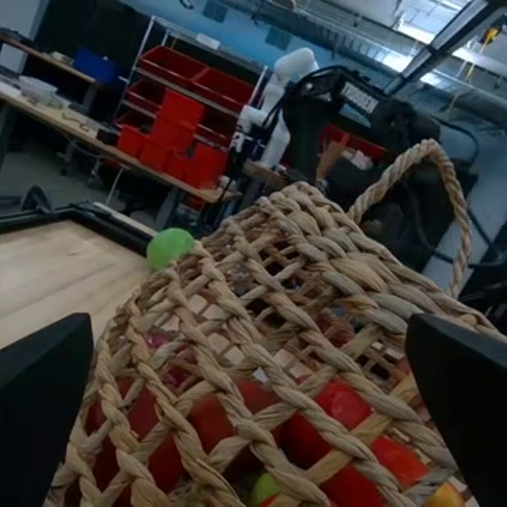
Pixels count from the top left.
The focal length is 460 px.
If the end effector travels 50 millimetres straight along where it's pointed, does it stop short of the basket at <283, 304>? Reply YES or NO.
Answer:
YES
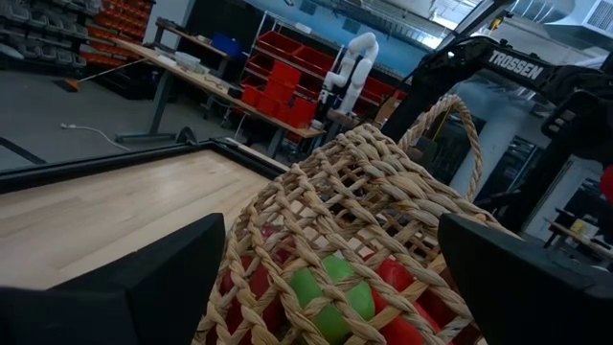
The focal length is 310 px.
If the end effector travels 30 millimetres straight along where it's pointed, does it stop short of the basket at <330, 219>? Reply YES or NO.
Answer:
YES
